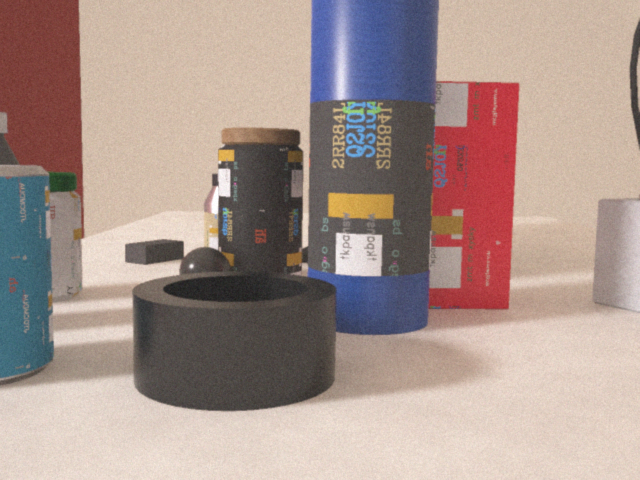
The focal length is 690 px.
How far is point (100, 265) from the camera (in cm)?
74.2
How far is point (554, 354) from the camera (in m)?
0.421
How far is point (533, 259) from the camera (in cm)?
84.2
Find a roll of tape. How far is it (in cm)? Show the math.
Pixel: (233, 339)
Opposite edges: (133, 341), (335, 341)
Size in the image = 335 - 133 = 202 px
Actual size ≈ 10.0 cm
Distance = focal length × actual size / size in the image = 690 × 10.0 / 202 = 34.2 cm
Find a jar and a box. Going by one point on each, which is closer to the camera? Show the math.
Jar: at (261, 199), depth ≈ 61.9 cm
Box: at (154, 251), depth ≈ 75.8 cm
Comparison: 61.9 < 75.8
Answer: jar
